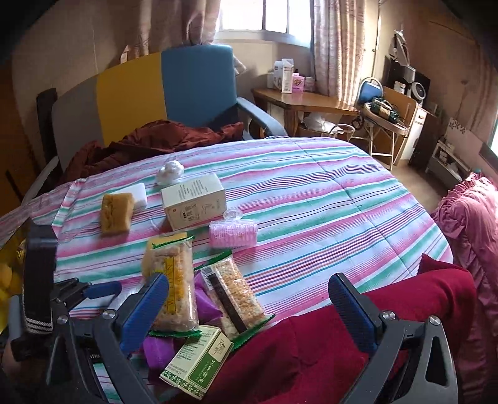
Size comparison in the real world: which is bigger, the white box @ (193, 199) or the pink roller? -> the white box
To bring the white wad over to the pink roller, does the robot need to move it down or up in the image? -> down
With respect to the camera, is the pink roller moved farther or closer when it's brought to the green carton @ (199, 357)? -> closer
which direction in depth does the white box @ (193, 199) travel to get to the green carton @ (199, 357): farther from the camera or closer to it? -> closer
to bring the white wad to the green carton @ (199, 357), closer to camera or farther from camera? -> closer
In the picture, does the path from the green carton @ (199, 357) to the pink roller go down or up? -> up
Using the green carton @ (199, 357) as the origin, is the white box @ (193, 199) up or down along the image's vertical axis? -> up
